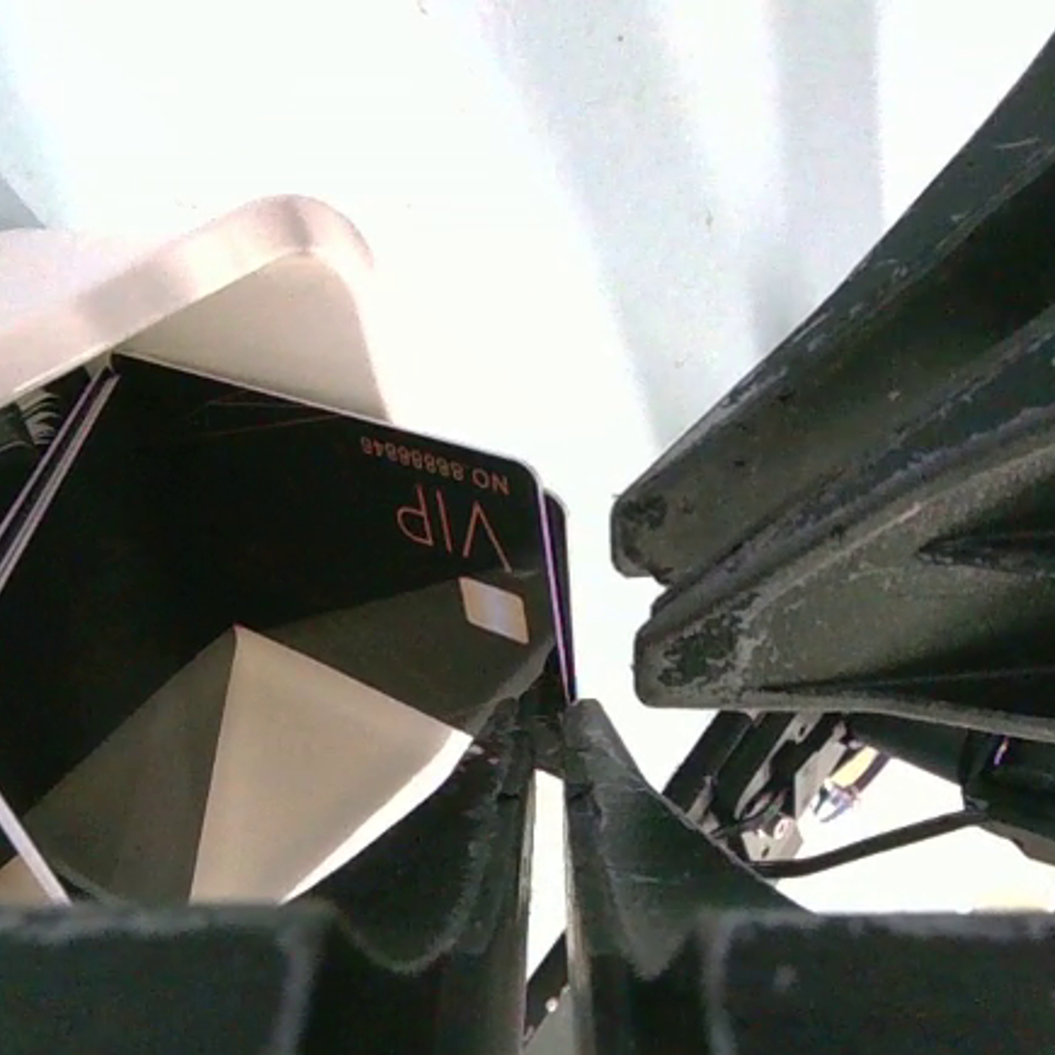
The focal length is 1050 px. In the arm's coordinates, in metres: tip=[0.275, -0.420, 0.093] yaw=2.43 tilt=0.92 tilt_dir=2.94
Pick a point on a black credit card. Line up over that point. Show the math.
Black credit card: at (229, 515)
Going straight down, the gripper lands at: (433, 662)
Offset right in the image ≈ -0.014 m
Offset up in the image ≈ 0.021 m
Image right, in the arm's axes = (cos(yaw), sin(yaw)) = (cos(2.43), sin(2.43)) = (-0.757, 0.653)
Image up, in the arm's axes = (-sin(yaw), cos(yaw)) = (-0.653, -0.757)
Move = offset right × image right + offset up × image up = -0.014 × (-0.757, 0.653) + 0.021 × (-0.653, -0.757) = (-0.003, -0.025) m
Target = tip + move = (0.275, -0.420) + (-0.003, -0.025) = (0.272, -0.445) m
Length of the move = √((-0.003)² + (-0.025)²) = 0.025 m
Lined up before the move (within 0.02 m)? 0.025 ≥ 0.02, so no
